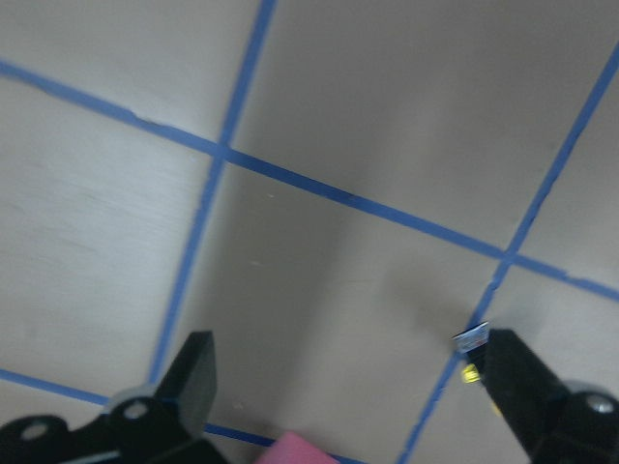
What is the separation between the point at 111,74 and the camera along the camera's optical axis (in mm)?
303

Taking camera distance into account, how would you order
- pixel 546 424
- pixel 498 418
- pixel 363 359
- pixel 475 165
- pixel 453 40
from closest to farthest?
pixel 546 424, pixel 453 40, pixel 475 165, pixel 363 359, pixel 498 418

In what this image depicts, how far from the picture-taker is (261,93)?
31.2 cm

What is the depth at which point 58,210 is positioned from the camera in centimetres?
33.1

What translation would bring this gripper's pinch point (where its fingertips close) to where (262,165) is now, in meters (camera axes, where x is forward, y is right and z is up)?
(0.169, -0.051, 0.086)

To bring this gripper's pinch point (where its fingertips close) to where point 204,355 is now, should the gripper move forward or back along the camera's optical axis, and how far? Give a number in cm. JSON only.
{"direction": "back", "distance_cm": 2.8}

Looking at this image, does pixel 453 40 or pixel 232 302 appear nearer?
pixel 453 40

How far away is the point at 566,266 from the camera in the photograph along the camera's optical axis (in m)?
0.37

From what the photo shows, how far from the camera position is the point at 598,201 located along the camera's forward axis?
13.90 inches

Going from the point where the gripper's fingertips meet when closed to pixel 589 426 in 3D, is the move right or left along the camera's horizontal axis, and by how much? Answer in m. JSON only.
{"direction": "right", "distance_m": 0.044}

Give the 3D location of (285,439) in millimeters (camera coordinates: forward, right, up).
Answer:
(402, -28, -186)

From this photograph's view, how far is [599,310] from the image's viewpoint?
1.264 feet

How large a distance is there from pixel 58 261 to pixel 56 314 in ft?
0.15

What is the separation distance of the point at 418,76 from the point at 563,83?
0.11 m

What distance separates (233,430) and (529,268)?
0.953 ft

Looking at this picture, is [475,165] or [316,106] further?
[475,165]

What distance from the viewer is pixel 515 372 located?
0.401 feet

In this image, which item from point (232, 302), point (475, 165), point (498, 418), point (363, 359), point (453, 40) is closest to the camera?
point (453, 40)

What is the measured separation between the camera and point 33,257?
341 millimetres

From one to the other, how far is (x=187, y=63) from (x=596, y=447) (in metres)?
0.30

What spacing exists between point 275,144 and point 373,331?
0.570 feet

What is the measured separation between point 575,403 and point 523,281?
0.959 feet

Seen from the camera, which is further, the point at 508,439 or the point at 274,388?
the point at 508,439

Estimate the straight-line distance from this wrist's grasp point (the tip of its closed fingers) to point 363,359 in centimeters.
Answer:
24.0

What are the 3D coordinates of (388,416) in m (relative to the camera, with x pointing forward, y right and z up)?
(0.407, 0.064, -0.168)

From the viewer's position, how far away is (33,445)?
0.290 ft

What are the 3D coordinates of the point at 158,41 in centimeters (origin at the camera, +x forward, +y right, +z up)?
(29.8, -10.5, 12.5)
